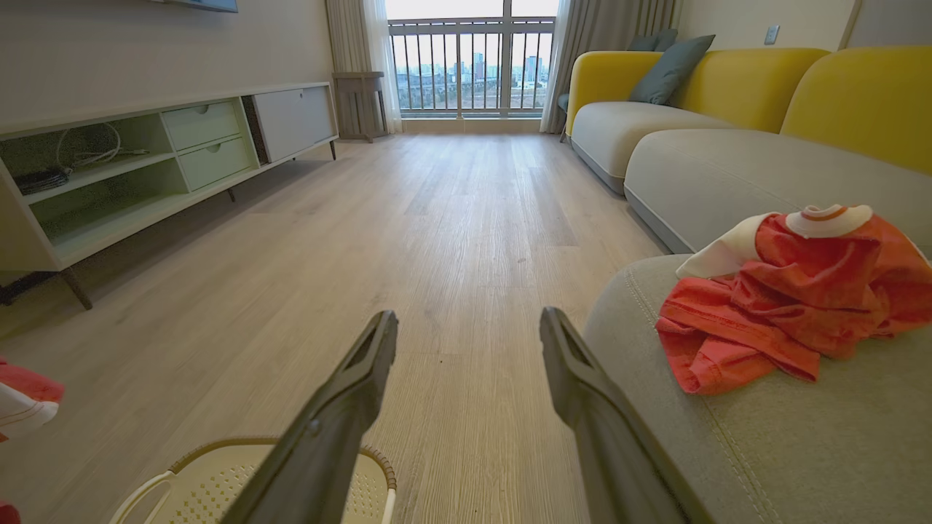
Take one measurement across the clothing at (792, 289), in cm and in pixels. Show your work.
Physical size ≈ 13.9 cm
Endpoints: (780, 215), (807, 380)
Size in pixels = √((807 - 780)² + (380 - 215)²) = 167 px
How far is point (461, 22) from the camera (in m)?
3.67
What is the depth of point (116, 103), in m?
1.42
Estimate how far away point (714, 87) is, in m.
1.93
